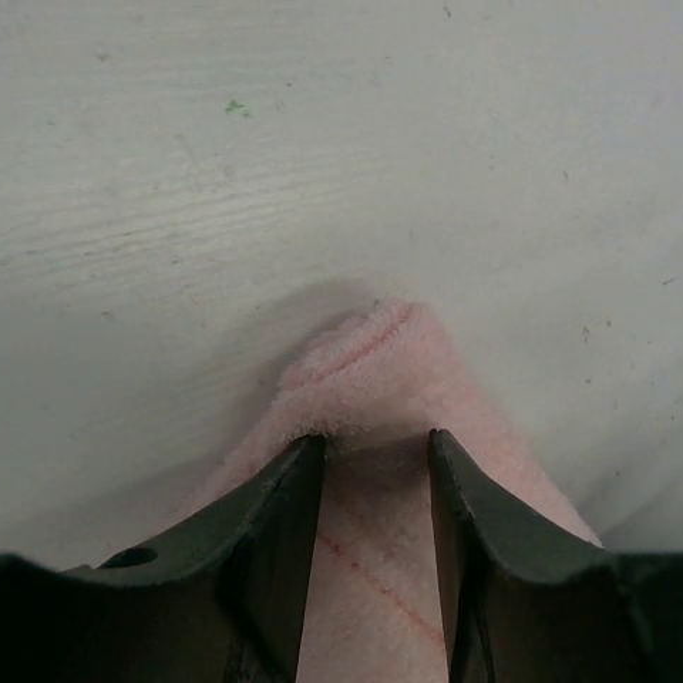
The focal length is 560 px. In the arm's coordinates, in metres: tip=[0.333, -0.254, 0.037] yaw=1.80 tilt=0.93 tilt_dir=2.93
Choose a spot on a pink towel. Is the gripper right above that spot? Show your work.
Pink towel: pixel (379, 380)
Spot straight below the gripper: (362, 432)
Offset right in the picture ~ 0.004 m
Offset up in the picture ~ 0.014 m
Picture right, in the arm's axes = (cos(yaw), sin(yaw)) = (cos(1.80), sin(1.80)) = (-0.227, 0.974)
Picture up, in the arm's axes = (-sin(yaw), cos(yaw)) = (-0.974, -0.227)
Move = offset right * picture right + offset up * picture up = 0.004 * (-0.227, 0.974) + 0.014 * (-0.974, -0.227) = (-0.015, 0.001) m
New position = tip + move = (0.333, -0.254) + (-0.015, 0.001) = (0.318, -0.253) m
Distance to move = sqrt((-0.015)**2 + 0.001**2) = 0.015 m
Lined up (within 0.02 m)? 0.015 < 0.02, so yes
